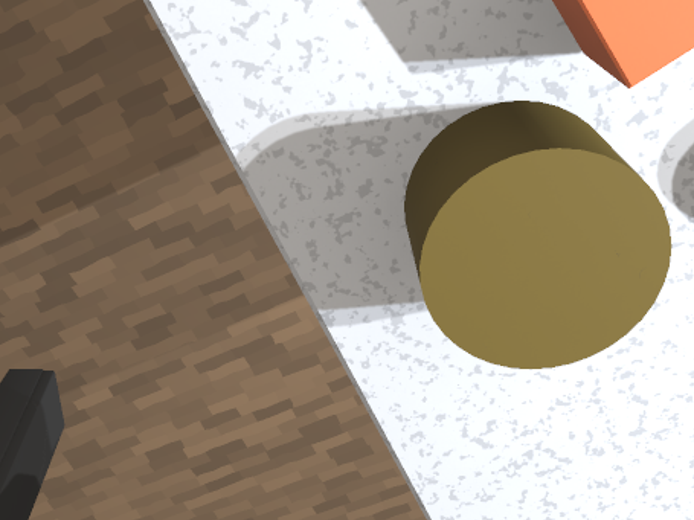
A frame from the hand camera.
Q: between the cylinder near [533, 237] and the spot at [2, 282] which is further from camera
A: the spot at [2, 282]
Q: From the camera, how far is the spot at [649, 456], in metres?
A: 0.269 metres
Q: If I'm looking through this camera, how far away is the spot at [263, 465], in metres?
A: 1.134 metres
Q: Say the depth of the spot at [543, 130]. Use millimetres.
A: 192 millimetres
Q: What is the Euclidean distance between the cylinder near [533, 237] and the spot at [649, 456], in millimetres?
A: 117 millimetres
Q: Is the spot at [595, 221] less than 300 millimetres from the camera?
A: yes
